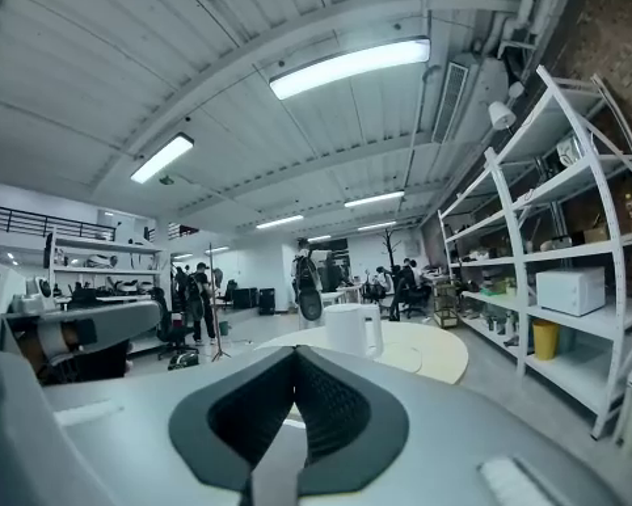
Between the spot at pixel (308, 163) and the table located at (435, 351), which is further from where the shot was taken?
[A] the spot at pixel (308, 163) [B] the table located at (435, 351)
A
what's the real distance the kettle located at (349, 329) to the table located at (435, 351)
[A] 0.21m [B] 0.39m [C] 0.11m
B
depth from camera for the kettle located at (349, 329)
[A] 0.60m [B] 1.15m
A
depth from camera for the spot at pixel (306, 108)
[A] 1.90m [B] 0.98m
A
